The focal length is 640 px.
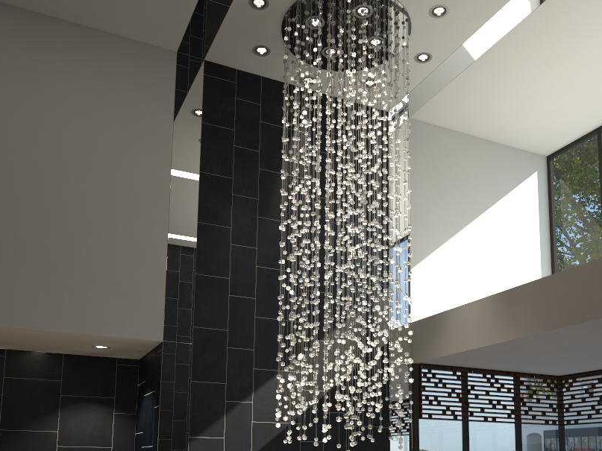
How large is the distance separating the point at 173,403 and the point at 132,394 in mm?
1320

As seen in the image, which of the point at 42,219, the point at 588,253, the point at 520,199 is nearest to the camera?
the point at 42,219

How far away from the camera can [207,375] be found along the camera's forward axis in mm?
6398

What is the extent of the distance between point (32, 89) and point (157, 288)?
7.24ft

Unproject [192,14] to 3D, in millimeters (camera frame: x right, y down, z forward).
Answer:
(-1049, -1996, 6911)

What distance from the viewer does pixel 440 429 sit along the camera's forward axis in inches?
287

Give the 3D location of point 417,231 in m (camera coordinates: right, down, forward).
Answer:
(1.43, 0.08, 8.06)

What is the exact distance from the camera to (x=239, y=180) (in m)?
7.27

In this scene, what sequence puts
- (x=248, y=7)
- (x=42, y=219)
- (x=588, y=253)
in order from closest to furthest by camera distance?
(x=42, y=219)
(x=248, y=7)
(x=588, y=253)

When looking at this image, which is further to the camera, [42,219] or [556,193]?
[556,193]

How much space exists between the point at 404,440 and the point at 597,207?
394cm

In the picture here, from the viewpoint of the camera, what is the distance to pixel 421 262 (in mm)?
7938

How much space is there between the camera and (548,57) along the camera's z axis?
290 inches

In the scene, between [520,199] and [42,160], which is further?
[520,199]

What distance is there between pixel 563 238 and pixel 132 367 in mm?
5875

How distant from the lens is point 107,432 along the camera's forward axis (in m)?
7.01

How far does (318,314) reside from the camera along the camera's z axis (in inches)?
281

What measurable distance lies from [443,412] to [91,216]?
174 inches

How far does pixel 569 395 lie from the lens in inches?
313

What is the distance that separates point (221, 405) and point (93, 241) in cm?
202

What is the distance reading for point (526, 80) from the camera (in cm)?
776

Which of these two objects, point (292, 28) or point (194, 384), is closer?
point (194, 384)

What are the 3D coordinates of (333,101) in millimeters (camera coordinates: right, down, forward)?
(395, -1431, 8139)
